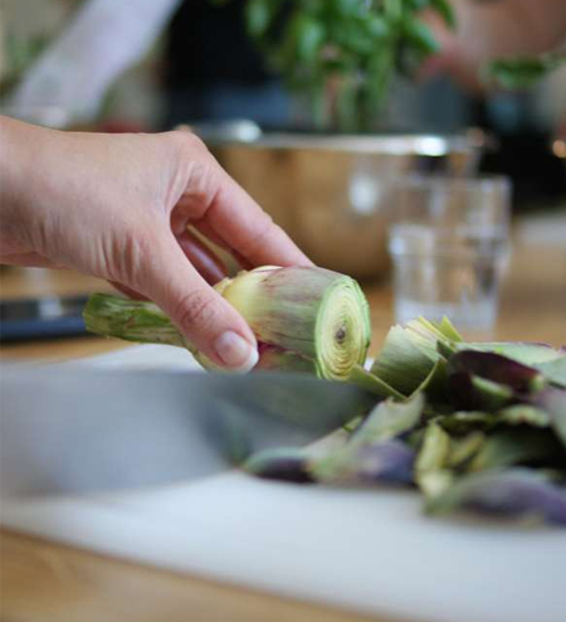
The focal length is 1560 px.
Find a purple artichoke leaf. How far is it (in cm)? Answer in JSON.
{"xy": [366, 465], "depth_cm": 69.1}
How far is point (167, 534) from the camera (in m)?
0.669
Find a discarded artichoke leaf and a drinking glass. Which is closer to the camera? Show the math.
Discarded artichoke leaf: at (375, 447), depth: about 69.4 cm
Drinking glass: at (450, 248), depth: about 116.4 cm
Depths: 69.4 < 116.4
Closer to the camera: discarded artichoke leaf
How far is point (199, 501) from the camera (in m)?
0.699
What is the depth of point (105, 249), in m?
0.757
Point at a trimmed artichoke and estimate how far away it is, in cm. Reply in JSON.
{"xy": [272, 314], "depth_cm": 79.3}
